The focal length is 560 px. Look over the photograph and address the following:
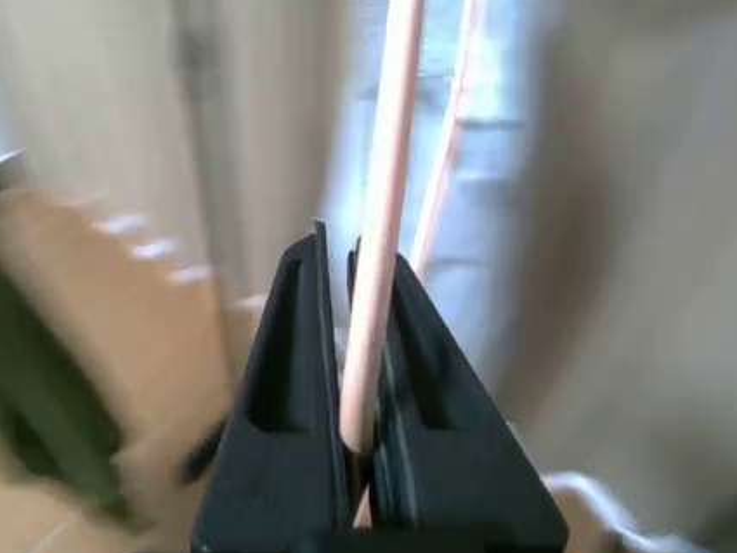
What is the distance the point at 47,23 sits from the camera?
1112mm

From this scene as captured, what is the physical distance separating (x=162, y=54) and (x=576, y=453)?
113.9 centimetres

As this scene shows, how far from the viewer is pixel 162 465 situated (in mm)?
1193

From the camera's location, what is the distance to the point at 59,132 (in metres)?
1.377

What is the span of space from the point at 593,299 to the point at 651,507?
0.548 metres

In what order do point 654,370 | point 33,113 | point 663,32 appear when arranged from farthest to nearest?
point 33,113, point 654,370, point 663,32

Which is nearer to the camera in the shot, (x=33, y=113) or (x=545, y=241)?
(x=545, y=241)

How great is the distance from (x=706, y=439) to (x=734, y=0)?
69.9cm

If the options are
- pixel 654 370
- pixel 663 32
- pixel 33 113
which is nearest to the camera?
pixel 663 32

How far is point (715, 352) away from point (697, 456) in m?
0.256

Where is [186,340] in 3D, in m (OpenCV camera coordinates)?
(-0.481, 0.171, 1.442)

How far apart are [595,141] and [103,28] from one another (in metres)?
0.915

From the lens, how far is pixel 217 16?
0.919 meters

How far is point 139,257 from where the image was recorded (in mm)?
1633

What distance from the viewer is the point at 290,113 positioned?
1.001 meters

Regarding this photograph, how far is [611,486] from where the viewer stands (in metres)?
1.214

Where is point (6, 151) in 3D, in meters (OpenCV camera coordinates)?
(-1.108, -0.384, 1.599)

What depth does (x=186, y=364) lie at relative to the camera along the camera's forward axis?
138.9cm

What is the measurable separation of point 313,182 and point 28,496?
892 millimetres

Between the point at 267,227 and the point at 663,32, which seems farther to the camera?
the point at 267,227

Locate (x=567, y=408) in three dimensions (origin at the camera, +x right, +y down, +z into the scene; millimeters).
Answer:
(377, 253, 1121)

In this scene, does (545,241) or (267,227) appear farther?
(267,227)

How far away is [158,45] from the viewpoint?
39.93 inches
